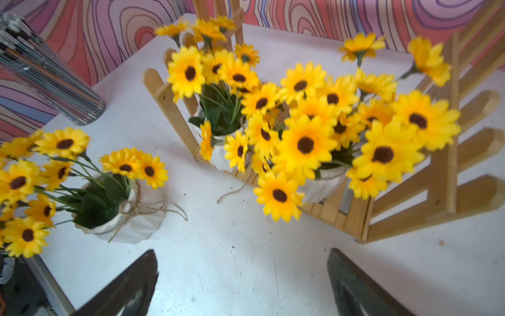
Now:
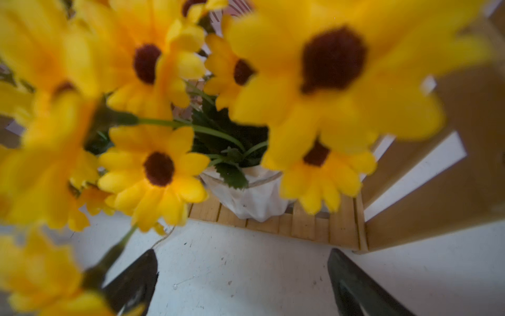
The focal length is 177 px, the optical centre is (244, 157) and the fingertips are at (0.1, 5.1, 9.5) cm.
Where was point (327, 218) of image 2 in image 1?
[345, 214]
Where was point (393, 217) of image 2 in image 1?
[387, 223]
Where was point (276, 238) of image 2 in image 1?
[306, 216]
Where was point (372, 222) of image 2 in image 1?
[374, 226]
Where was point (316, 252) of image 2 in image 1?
[331, 233]
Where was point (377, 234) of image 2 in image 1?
[374, 232]
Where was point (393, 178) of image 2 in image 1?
[393, 203]
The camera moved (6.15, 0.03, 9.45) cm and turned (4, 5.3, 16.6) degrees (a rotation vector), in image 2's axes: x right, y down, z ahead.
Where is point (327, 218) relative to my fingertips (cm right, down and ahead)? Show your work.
Same point in image 1: (345, 214)
Lens distortion: small, but non-square pixels can throw off triangulation
Depth by eye ~ 16.0 cm
Right of the camera ~ 7.6 cm
Down from the camera ~ 5.1 cm
From the fingertips = (right, down, depth) - fingertips = (7.6, 5.1, 16.0) - (0.1, 5.1, 9.5) = (7.5, 0.0, 6.5) cm
Is that point where the fingertips would close? no
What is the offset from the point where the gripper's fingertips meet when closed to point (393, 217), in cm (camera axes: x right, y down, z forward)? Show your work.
Same point in image 1: (387, 223)
Lens distortion: small, but non-square pixels can throw off triangulation
Depth by eye ~ 11.1 cm
Right of the camera ~ 9.4 cm
Down from the camera ~ 3.5 cm
From the fingertips = (right, down, depth) - fingertips = (9.4, 3.5, 11.1) - (0.1, 5.1, 9.5) = (9.3, -1.6, 1.6) cm
Is that point where the fingertips would close? no
